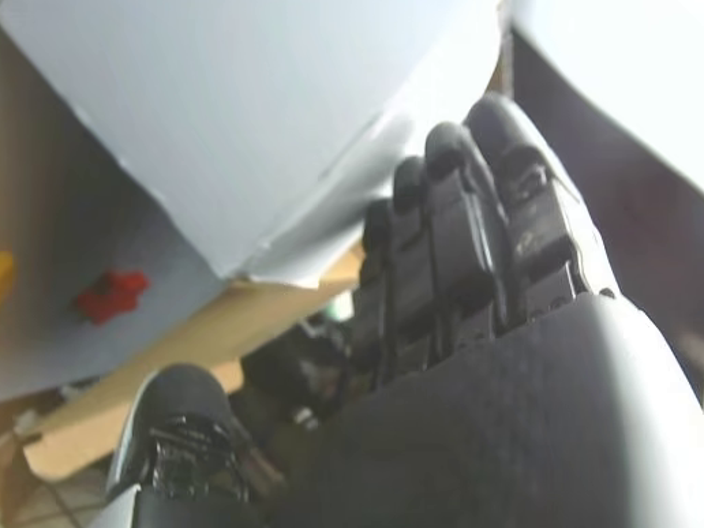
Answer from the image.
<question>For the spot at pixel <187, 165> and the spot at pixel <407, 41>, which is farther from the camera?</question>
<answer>The more distant is the spot at pixel <187, 165>.</answer>
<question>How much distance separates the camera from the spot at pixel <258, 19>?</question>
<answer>It's 16.4 cm away.</answer>
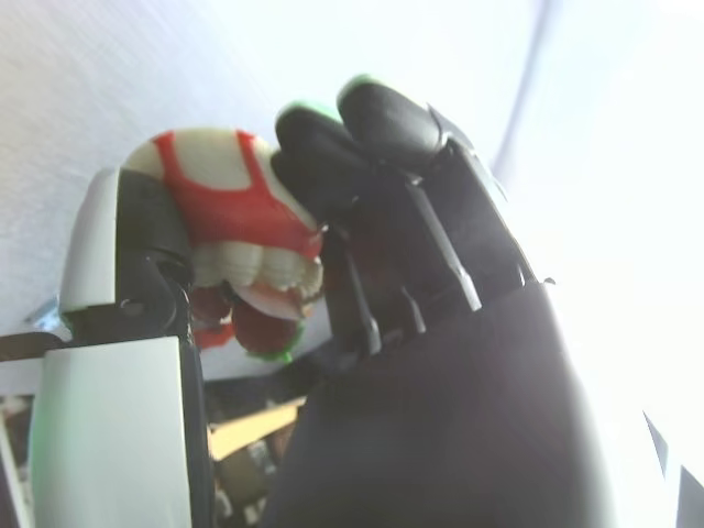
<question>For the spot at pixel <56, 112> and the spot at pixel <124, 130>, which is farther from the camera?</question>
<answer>The more distant is the spot at pixel <124, 130>.</answer>
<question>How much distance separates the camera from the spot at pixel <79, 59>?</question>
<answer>It's 15.1 cm away.</answer>
